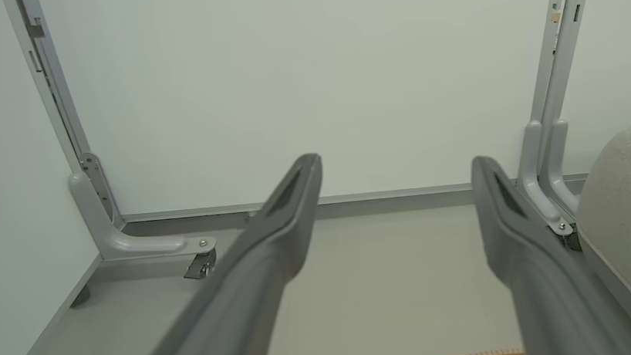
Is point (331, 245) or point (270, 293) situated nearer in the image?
point (270, 293)

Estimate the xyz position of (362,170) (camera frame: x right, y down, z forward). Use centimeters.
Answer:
(11.0, -1.7, 87.2)

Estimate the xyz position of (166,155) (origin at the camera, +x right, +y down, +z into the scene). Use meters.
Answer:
(-0.306, -0.048, 0.853)

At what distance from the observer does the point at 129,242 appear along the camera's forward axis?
2.681ft

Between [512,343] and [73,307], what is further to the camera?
[73,307]

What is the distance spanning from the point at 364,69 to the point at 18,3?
1.980ft

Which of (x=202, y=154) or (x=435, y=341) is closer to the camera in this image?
(x=435, y=341)

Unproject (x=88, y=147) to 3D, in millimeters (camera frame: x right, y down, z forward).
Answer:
(-452, -64, 842)

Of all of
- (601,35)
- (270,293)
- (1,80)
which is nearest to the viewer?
(270,293)

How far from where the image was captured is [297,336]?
0.697 metres

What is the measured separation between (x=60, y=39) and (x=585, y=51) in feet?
3.391

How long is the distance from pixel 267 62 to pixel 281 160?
21.8cm

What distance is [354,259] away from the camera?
83.1 centimetres

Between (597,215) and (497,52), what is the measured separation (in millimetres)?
375

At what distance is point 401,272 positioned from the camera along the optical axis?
78.4 cm

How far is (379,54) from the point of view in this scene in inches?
29.00

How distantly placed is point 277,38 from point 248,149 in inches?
9.68

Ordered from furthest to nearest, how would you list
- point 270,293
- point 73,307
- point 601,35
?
point 73,307
point 601,35
point 270,293

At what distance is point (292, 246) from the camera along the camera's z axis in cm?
8.9

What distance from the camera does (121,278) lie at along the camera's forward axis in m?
0.869

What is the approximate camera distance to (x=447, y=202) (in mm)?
943

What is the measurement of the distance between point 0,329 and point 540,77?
1020 millimetres

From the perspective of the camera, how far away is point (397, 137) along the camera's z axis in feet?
2.723
